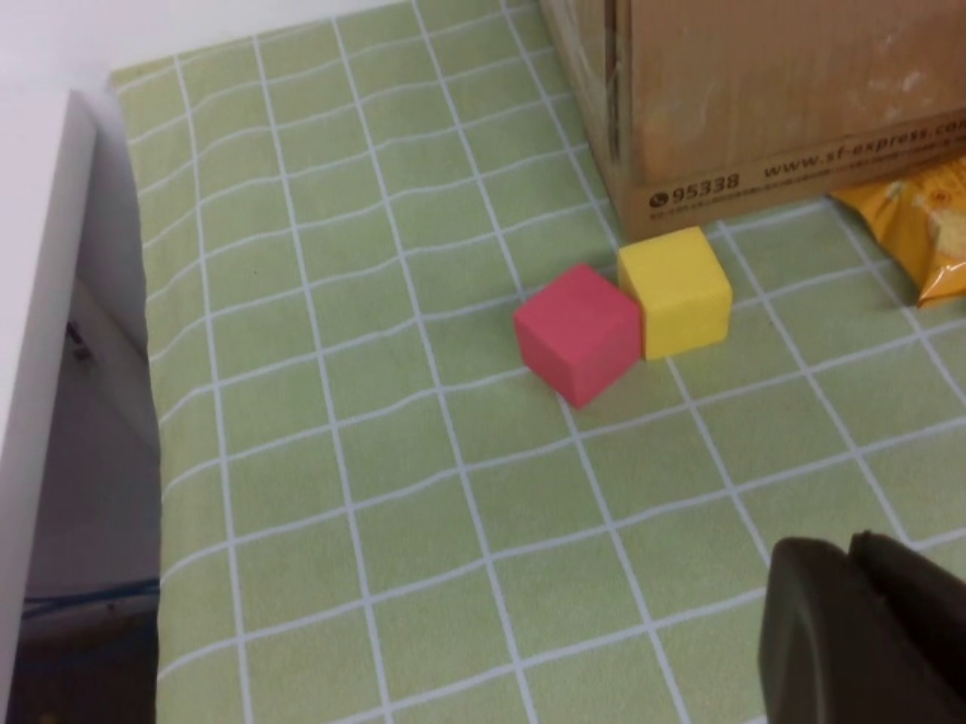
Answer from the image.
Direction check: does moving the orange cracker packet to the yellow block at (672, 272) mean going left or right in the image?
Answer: Left.
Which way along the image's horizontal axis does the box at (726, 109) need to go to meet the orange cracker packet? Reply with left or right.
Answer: Right.
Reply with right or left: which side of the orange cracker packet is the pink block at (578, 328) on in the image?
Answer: Left.
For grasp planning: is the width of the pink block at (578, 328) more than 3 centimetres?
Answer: Yes.
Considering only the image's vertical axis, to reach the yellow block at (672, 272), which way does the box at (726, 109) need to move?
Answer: Down.
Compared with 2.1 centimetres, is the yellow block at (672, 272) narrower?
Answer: No.
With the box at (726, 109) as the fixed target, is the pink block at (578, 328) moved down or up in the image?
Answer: Up.
